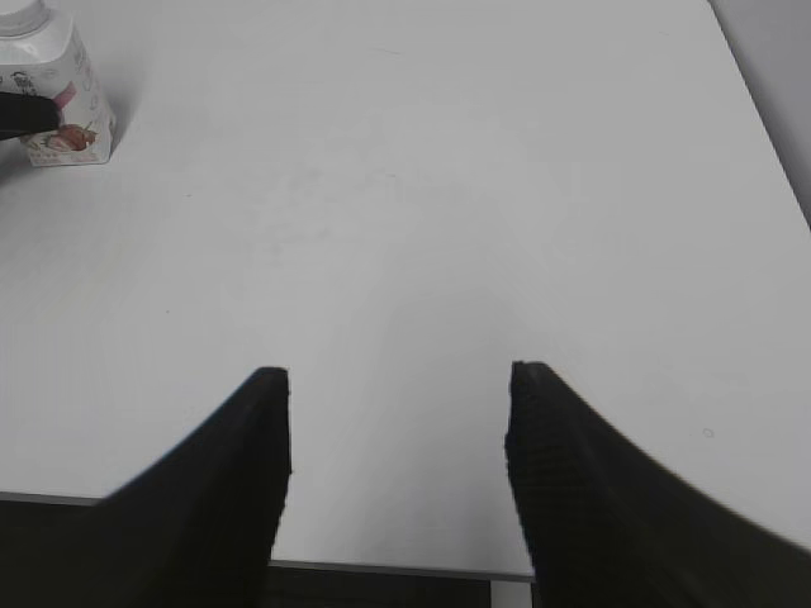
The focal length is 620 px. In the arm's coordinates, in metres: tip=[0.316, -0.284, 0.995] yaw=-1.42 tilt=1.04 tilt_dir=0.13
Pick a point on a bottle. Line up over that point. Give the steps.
Bottle: at (70, 100)
Spot straight below the gripper: (375, 599)
Gap right in the image ≈ -0.199 m
Gap up in the image ≈ 0.280 m
Image right, in the arm's axes = (cos(yaw), sin(yaw)) = (cos(-1.42), sin(-1.42)) = (0.150, -0.989)
Image up, in the arm's axes = (-sin(yaw), cos(yaw)) = (0.989, 0.150)
Move = gap right * image right + gap up * image up = -0.199 * (0.150, -0.989) + 0.280 * (0.989, 0.150) = (0.247, 0.239) m
Goal = tip + move = (0.316, -0.284) + (0.247, 0.239) = (0.563, -0.045) m
Length of the move = sqrt(0.247^2 + 0.239^2) = 0.344 m
Lined up before the move (within 0.02 m)? 0.344 >= 0.02, so no
